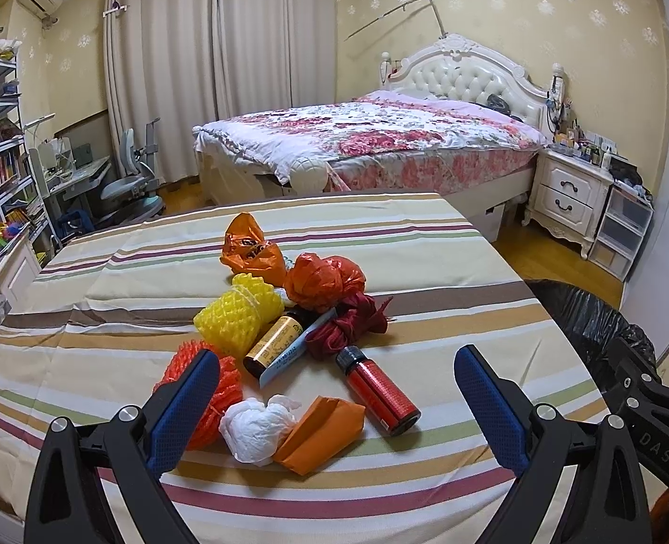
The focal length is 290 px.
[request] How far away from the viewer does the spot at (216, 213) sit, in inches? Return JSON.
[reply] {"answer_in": 17.5}
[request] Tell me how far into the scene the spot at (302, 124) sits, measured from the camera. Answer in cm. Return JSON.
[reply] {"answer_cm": 111.4}
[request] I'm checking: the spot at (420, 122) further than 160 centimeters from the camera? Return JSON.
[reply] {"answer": false}
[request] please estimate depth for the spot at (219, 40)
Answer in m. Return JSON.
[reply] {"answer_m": 1.919}
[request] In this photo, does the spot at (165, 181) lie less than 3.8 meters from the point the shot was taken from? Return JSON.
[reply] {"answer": true}
